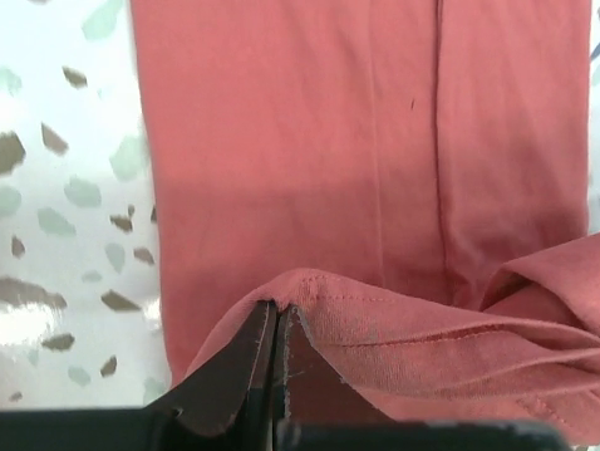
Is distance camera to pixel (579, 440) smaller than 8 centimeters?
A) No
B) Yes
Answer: A)
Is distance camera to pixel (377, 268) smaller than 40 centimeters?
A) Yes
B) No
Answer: A)
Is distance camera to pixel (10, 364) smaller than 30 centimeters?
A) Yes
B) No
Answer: A)
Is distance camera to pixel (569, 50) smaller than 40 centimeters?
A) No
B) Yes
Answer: B)
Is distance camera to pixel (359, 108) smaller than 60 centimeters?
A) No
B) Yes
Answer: B)
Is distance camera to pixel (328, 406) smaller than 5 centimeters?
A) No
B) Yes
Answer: A)
